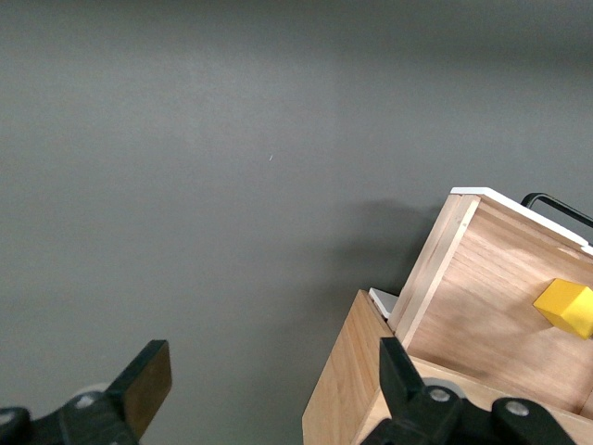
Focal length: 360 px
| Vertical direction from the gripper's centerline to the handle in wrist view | Up |
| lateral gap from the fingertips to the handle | Right: 29.2cm |
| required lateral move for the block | Right |
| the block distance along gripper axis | 27.3cm |
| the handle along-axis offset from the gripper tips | 27.9cm |
